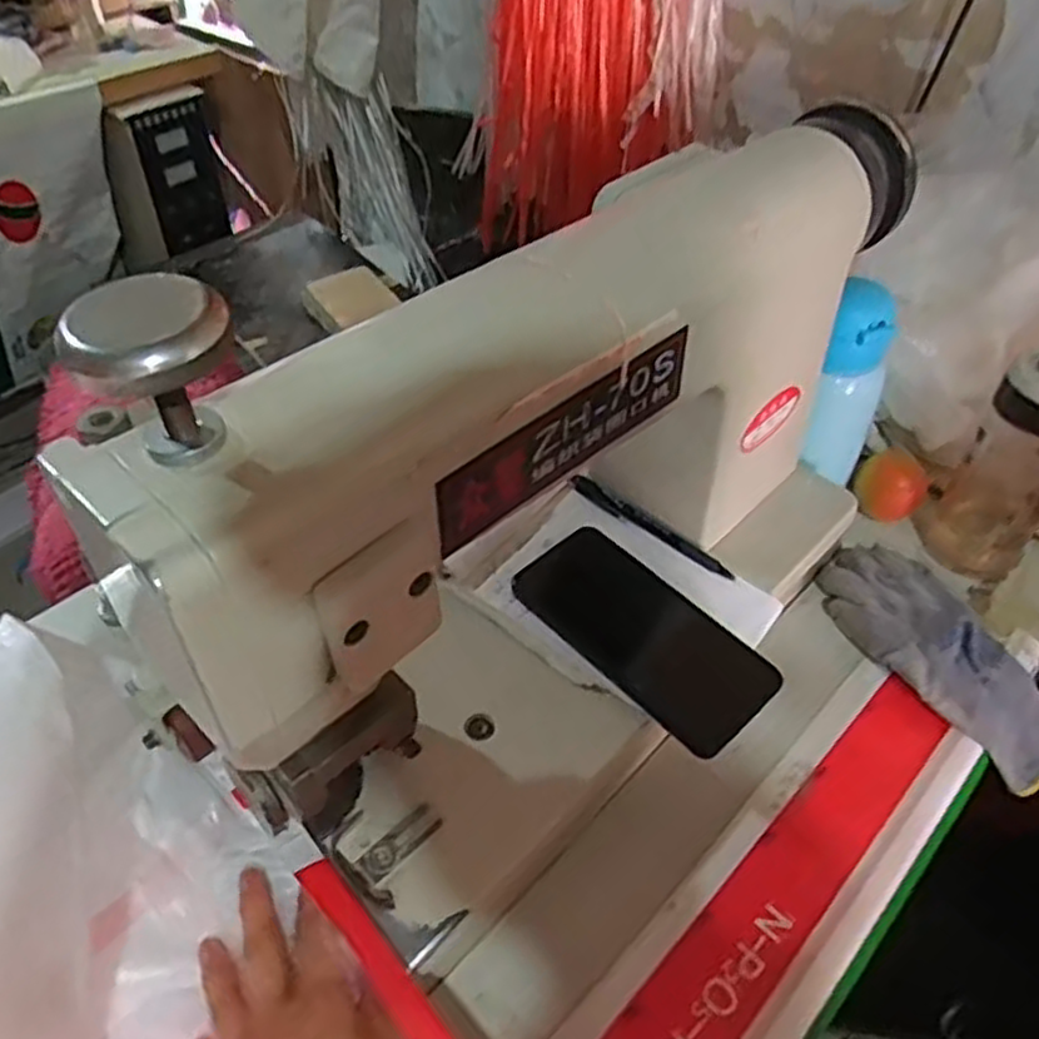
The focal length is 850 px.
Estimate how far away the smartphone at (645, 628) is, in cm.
54.8
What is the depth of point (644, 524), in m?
0.603
